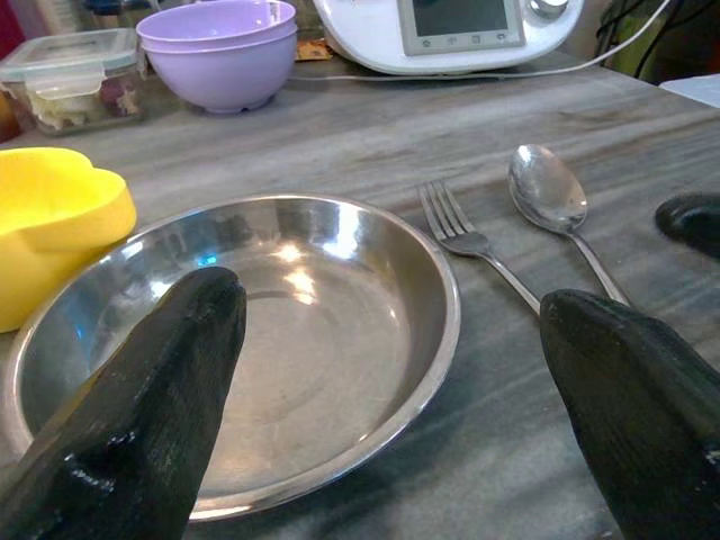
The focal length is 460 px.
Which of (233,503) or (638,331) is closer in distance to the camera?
(638,331)

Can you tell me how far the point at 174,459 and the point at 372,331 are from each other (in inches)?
5.20

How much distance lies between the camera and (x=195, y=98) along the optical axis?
1.334 feet

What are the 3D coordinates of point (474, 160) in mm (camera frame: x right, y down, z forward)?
(80, -78, 330)

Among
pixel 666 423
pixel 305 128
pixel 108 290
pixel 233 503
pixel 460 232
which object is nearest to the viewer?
pixel 666 423

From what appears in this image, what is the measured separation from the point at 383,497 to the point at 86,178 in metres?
0.197

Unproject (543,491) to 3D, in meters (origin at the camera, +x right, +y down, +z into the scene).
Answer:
(0.058, 0.071, 0.145)

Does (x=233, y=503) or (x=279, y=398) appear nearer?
(x=233, y=503)

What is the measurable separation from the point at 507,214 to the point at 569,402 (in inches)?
7.72

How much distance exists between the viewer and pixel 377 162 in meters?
0.336

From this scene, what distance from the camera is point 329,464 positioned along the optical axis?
0.123 metres

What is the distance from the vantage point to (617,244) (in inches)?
9.59

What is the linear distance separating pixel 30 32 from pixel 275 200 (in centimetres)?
53.6

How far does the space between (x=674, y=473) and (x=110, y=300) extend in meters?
0.204

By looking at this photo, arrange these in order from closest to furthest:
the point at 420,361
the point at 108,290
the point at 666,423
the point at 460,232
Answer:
the point at 666,423, the point at 420,361, the point at 108,290, the point at 460,232

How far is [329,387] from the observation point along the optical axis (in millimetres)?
177

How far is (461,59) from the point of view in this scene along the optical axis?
17.37 inches

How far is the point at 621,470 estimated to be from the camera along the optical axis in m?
0.072

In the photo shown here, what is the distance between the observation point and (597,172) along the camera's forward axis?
0.307m

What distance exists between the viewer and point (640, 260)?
23.2 centimetres

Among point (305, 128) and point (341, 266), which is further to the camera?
point (305, 128)

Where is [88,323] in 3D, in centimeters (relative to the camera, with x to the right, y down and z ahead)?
(-11.3, 2.3, 18.7)

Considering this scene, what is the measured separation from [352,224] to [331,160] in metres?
0.136
